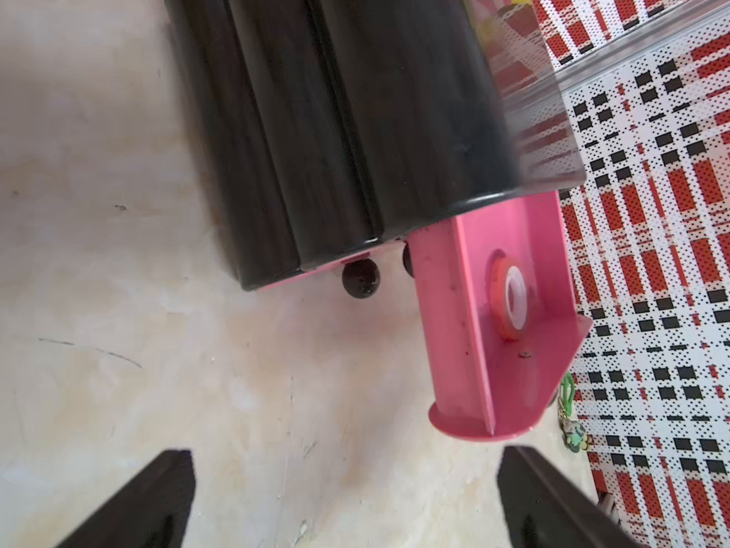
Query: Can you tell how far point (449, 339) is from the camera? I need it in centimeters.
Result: 16.3
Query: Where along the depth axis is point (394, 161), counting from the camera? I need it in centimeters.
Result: 14.9
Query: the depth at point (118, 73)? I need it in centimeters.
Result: 21.6
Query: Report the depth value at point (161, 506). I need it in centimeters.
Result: 8.5
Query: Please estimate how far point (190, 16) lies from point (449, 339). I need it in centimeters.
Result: 22.9
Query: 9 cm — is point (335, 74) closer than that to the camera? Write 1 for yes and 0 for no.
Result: 0
